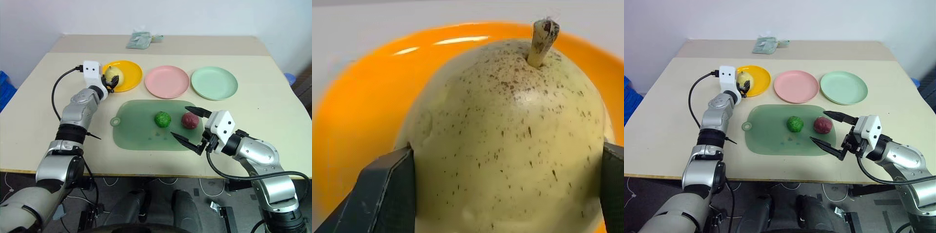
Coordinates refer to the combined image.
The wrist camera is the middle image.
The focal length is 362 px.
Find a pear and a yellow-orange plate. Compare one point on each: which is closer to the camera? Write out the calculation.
Pear: pixel (506, 156), depth ≈ 8.6 cm
Yellow-orange plate: pixel (355, 115), depth ≈ 20.7 cm
Depths: 8.6 < 20.7
Closer to the camera: pear
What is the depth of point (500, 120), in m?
0.086
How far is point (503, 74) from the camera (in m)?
0.090
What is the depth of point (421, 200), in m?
0.097
